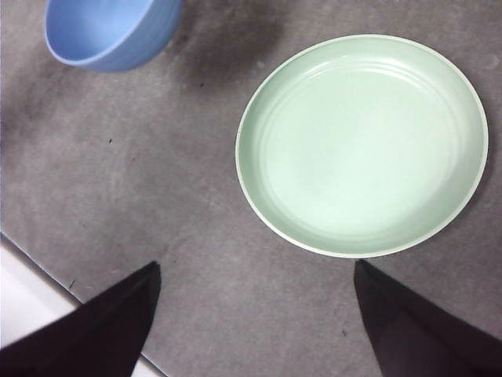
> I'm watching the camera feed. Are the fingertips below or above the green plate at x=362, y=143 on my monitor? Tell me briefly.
In the photo, the fingertips are below the green plate at x=362, y=143.
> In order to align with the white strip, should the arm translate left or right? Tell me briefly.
Left for the white strip.
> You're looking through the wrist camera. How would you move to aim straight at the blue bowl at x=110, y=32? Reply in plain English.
0.143 m to the left and 0.087 m up to line up with the blue bowl.
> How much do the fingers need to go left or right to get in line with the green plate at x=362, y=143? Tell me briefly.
Approximately 0.094 m to the right.
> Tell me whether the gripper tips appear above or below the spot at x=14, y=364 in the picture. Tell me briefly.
In the picture, the gripper tips are above the spot at x=14, y=364.
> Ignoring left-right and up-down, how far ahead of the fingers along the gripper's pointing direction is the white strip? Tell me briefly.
0.187 m ahead.
